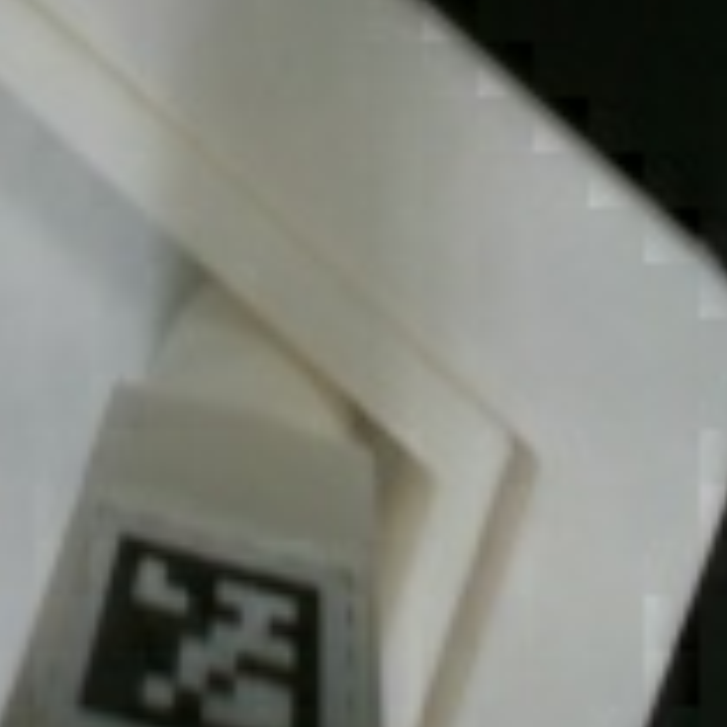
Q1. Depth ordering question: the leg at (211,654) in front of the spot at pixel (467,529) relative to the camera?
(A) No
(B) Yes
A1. B

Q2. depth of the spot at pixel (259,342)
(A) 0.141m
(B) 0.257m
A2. A

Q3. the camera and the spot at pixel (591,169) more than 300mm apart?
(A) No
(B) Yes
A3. A

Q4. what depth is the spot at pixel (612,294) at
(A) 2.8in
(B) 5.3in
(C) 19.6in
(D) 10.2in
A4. B

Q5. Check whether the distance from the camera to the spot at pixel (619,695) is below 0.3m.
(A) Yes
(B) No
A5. A

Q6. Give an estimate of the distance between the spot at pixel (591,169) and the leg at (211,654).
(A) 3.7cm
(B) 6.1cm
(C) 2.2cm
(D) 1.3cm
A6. B

